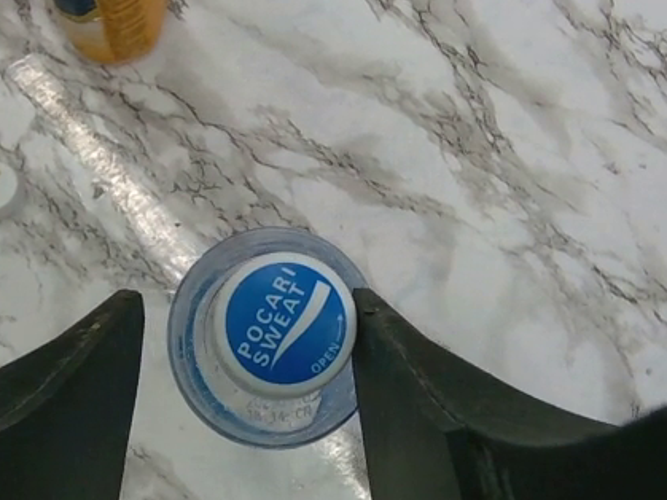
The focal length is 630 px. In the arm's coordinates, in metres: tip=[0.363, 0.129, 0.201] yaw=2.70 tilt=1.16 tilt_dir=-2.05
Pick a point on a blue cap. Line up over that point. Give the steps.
Blue cap: pixel (282, 320)
Where the gripper would land: (244, 305)
Error right in the picture ~ 0.007 m
Error up in the picture ~ -0.006 m
Picture right, in the arm's axes = (cos(yaw), sin(yaw)) = (cos(2.70), sin(2.70)) = (-0.904, 0.427)
Picture up, in the arm's axes = (-sin(yaw), cos(yaw)) = (-0.427, -0.904)
Move = error right * picture right + error up * picture up = 0.007 * (-0.904, 0.427) + (-0.006) * (-0.427, -0.904) = (-0.004, 0.008) m
Goal = tip + move = (0.363, 0.129) + (-0.004, 0.008) = (0.359, 0.137) m
Length of the move = sqrt((-0.004)**2 + 0.008**2) = 0.009 m
Lined up already (within 0.02 m)? 0.009 < 0.02, so yes
